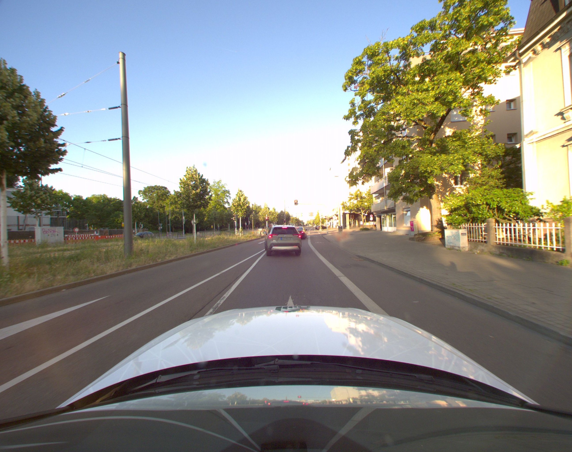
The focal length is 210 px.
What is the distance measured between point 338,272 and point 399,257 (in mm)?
3638

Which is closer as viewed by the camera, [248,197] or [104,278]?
[104,278]

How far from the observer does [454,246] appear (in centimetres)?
1022

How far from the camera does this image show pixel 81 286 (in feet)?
18.8

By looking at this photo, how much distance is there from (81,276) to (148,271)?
172 cm

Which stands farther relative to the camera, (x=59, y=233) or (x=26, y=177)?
(x=59, y=233)

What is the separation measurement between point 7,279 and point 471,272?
12256 mm

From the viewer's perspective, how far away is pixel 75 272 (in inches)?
272

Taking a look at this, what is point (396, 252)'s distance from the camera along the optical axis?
1100 cm

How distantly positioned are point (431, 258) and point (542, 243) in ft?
11.6

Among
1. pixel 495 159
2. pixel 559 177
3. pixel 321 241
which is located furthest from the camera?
pixel 321 241

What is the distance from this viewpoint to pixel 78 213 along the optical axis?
215 feet

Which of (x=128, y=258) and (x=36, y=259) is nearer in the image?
(x=36, y=259)

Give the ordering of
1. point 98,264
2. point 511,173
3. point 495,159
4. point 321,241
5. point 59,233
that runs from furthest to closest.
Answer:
point 59,233, point 321,241, point 495,159, point 511,173, point 98,264

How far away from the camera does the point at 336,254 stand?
12013 millimetres

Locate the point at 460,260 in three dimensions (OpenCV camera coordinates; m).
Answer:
(6.04, 1.26, 7.58)

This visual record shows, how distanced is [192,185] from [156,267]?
8.52 m

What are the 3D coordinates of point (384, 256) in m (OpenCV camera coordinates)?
(4.39, 1.44, 9.88)

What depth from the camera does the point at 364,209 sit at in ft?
181

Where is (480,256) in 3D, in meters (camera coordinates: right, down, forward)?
(7.18, 1.19, 8.07)

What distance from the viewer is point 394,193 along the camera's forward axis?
45.3ft

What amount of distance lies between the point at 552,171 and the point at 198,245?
19.1 metres

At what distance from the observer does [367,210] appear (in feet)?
181
